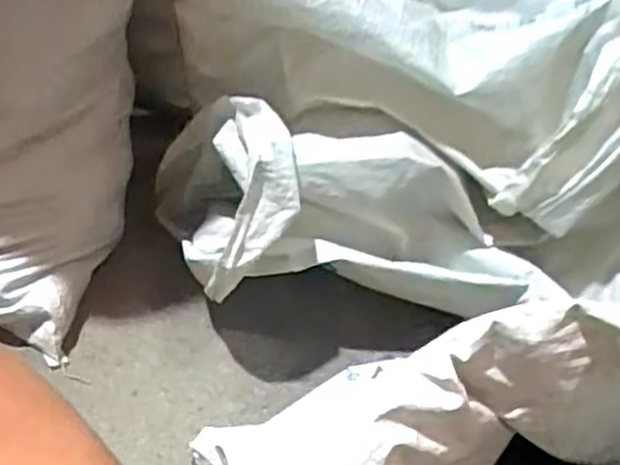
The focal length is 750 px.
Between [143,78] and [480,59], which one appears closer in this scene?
[480,59]

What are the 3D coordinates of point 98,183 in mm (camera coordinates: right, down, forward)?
(-293, -66, 1020)

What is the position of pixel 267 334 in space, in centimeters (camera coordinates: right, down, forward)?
(-6.1, 14.3, 103.1)

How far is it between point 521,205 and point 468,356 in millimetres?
569

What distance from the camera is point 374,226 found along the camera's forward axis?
3.274 feet

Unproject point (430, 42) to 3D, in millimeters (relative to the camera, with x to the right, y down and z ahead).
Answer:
(132, -214, 938)

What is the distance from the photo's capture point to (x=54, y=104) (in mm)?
876

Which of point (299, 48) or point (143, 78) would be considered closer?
point (299, 48)

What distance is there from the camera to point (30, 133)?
0.878 metres

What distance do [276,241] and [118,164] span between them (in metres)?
0.325

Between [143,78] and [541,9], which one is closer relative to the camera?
[541,9]

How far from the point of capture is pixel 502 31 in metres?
0.960

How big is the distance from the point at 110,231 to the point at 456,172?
48.3 cm

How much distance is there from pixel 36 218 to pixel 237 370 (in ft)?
1.088

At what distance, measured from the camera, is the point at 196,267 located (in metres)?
0.936

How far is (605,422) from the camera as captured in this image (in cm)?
52.4

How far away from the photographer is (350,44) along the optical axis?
0.930 metres

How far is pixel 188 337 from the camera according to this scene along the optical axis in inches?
40.22

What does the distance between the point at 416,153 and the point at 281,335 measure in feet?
0.973

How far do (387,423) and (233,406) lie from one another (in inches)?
21.85

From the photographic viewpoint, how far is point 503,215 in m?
1.006
